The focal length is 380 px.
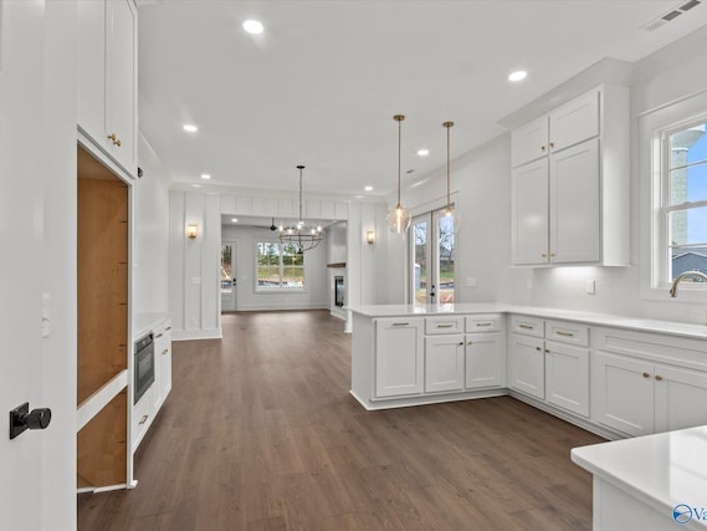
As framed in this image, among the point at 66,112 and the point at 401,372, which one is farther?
the point at 401,372

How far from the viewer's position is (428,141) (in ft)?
15.8

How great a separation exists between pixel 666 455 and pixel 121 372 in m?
2.41

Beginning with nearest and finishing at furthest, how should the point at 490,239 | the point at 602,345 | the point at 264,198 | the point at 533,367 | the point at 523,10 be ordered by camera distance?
1. the point at 523,10
2. the point at 602,345
3. the point at 533,367
4. the point at 490,239
5. the point at 264,198

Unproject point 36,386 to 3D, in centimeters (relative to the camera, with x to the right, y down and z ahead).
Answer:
(-96, 36, 114)

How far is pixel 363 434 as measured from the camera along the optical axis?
2.96 m

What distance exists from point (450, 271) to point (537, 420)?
2.88m

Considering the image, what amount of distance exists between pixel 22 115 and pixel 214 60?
231cm

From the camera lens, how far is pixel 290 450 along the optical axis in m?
2.69

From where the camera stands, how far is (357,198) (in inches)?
316

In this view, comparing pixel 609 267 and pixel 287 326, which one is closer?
pixel 609 267

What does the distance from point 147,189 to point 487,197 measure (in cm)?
465

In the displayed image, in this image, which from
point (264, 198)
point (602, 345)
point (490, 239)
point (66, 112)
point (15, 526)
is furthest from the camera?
point (264, 198)

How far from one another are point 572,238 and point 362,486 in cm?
267

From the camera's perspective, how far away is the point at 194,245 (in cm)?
703

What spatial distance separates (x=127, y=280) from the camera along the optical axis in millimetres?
2149

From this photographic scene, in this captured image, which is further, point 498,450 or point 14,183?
point 498,450

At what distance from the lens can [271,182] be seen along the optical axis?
6.84 m

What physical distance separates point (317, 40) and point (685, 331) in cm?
311

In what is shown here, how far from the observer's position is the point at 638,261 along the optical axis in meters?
3.13

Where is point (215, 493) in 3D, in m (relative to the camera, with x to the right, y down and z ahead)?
(-0.80, 1.31, 2.17)

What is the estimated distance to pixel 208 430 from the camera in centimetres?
302

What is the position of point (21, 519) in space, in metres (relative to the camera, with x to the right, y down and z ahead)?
(-0.87, 0.67, 0.98)
